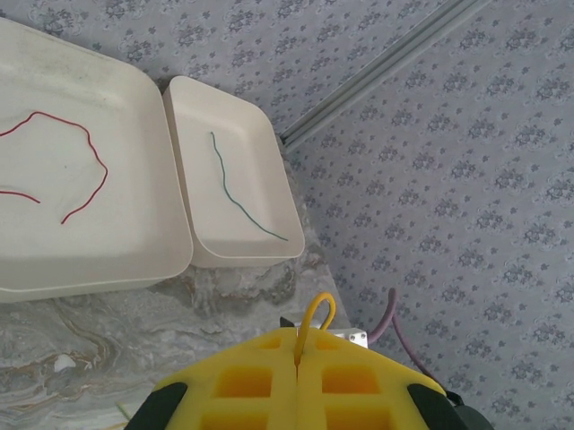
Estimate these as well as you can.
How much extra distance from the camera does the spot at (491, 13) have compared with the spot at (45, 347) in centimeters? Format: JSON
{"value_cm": 29.2}
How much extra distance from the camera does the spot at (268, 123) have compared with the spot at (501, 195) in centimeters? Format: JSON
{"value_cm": 10.6}
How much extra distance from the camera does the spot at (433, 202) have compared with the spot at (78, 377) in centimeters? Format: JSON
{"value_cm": 36.4}
